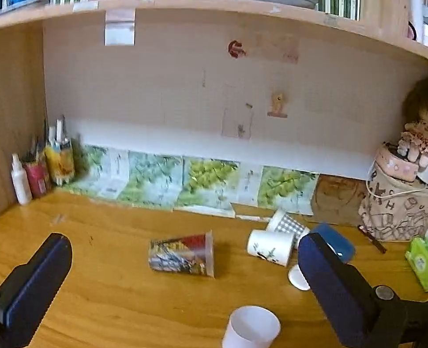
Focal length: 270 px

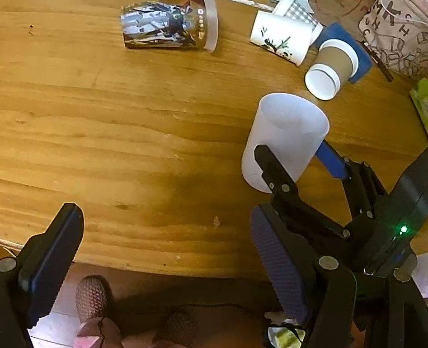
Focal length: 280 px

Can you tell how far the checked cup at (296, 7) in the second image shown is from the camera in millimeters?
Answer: Approximately 377 mm
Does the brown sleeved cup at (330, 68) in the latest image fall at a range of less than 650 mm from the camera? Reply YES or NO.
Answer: YES
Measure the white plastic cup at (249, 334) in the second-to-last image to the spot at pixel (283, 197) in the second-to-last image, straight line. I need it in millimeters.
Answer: Approximately 472 mm
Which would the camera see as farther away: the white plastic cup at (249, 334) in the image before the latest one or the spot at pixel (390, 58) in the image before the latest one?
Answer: The spot at pixel (390, 58) in the image before the latest one
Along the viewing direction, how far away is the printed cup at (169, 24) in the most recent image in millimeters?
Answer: Approximately 282 mm
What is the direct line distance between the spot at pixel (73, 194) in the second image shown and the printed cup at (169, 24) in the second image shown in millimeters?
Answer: Approximately 214 mm
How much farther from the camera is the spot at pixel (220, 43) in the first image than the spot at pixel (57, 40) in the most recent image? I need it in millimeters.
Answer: 270 mm
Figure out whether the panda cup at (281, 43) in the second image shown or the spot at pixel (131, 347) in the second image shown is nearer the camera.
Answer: The panda cup at (281, 43) in the second image shown
